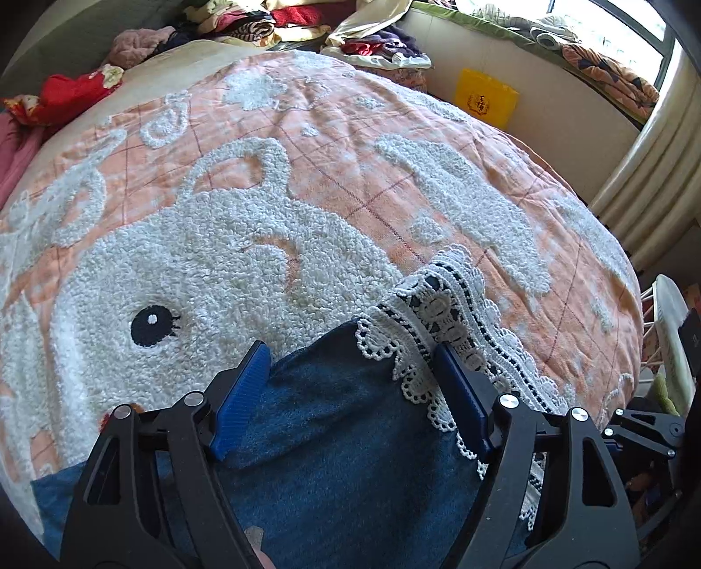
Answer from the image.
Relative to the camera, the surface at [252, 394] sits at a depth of 86 mm.
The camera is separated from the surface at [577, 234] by 197 mm.
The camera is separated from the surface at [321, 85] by 289 mm.
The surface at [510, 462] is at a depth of 44 mm.
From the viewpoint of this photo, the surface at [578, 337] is 137 mm away.
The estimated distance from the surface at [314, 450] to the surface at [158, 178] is 230 mm.
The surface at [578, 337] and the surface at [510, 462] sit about 155 mm from each other.
